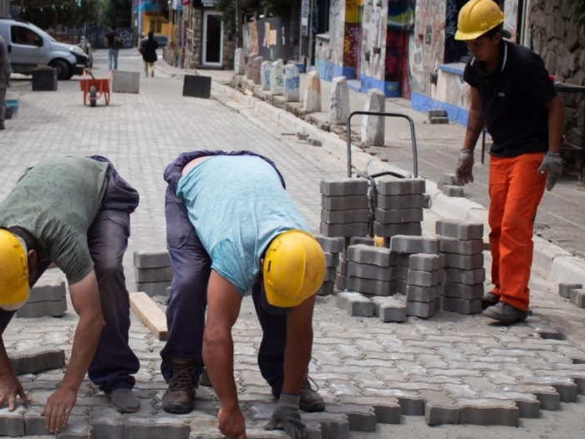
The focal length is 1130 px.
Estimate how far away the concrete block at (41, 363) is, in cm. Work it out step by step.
Edges: (10, 364), (65, 358)
Physical span ~ 26.2 cm
Span in pixels = sqrt((65 - 10)**2 + (364 - 358)**2) = 55 px
Distance from the camera = focal length * physical span / span in pixels = 1130 * 26.2 / 55 = 538.3 cm
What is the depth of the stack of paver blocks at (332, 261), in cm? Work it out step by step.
Edges: (330, 237), (332, 294)
Physical span ~ 36.5 cm
Span in pixels = sqrt((332 - 330)**2 + (294 - 237)**2) = 57 px
Distance from the camera = focal length * physical span / span in pixels = 1130 * 36.5 / 57 = 723.6 cm
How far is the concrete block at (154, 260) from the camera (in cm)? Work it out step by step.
Edges: (133, 260), (169, 259)
Physical span ~ 23.1 cm
Span in pixels = sqrt((169 - 133)**2 + (260 - 259)**2) = 36 px
Distance from the camera = focal length * physical span / span in pixels = 1130 * 23.1 / 36 = 725.1 cm
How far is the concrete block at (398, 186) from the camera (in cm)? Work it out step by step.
Edges: (377, 187), (425, 186)
Physical span ~ 31.3 cm
Span in pixels = sqrt((425 - 377)**2 + (187 - 186)**2) = 48 px
Distance from the camera = focal length * physical span / span in pixels = 1130 * 31.3 / 48 = 736.9 cm
